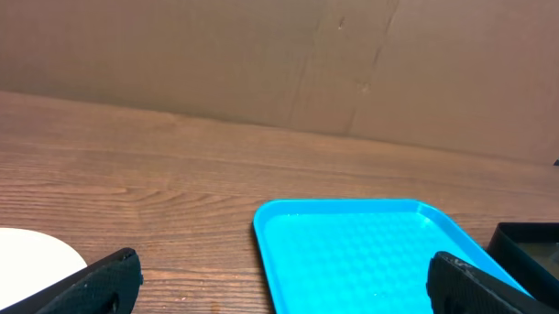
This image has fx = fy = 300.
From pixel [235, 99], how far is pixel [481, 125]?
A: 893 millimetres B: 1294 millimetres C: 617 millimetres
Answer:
C
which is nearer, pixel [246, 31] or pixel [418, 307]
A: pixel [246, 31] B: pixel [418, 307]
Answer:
B
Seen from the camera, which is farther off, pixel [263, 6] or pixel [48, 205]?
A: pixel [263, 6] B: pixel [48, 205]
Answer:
A
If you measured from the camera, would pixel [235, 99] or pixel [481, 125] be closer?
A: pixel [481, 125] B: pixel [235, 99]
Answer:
B
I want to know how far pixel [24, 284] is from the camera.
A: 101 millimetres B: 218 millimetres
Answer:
B
